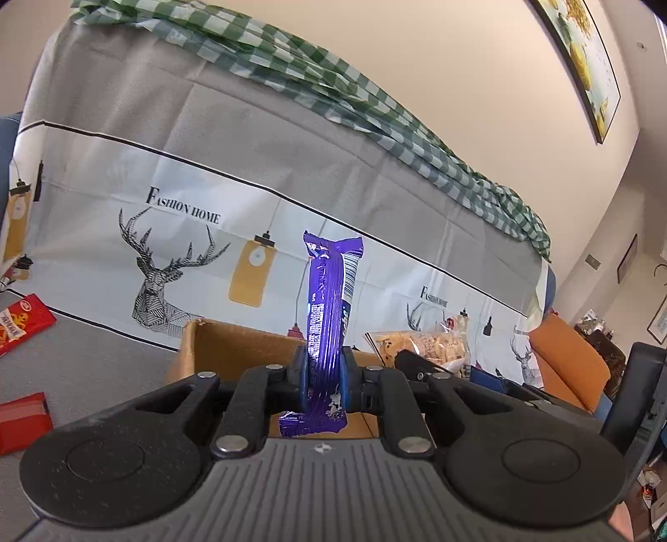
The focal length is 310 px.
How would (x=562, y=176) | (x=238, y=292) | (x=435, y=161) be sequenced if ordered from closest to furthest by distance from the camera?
(x=238, y=292) → (x=435, y=161) → (x=562, y=176)

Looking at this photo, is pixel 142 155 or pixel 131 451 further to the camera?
pixel 142 155

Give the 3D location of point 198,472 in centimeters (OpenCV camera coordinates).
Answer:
(-2.5, 3.8, 4.8)

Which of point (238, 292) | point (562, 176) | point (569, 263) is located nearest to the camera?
point (238, 292)

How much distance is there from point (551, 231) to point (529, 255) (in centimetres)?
42.1

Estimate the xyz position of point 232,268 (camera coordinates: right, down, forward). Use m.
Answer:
(-0.157, -0.018, 0.502)

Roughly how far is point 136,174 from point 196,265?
17.8 cm

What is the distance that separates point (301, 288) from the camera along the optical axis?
578 millimetres

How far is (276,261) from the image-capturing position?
0.543 meters

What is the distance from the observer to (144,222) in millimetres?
405

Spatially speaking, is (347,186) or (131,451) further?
(347,186)

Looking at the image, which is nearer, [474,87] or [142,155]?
[142,155]

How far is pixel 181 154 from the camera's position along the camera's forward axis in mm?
417

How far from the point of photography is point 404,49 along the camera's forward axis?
0.603 metres

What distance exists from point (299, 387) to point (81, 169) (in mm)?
478

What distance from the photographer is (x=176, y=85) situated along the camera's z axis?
0.369 metres

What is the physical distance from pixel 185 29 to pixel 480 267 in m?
0.905

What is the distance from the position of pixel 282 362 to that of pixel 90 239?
0.342 meters

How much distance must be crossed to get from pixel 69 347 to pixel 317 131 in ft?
1.646

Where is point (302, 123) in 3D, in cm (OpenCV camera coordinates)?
(-4.1, -26.5, 48.2)

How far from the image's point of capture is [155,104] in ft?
1.197

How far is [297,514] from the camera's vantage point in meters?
0.040

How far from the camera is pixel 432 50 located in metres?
0.620
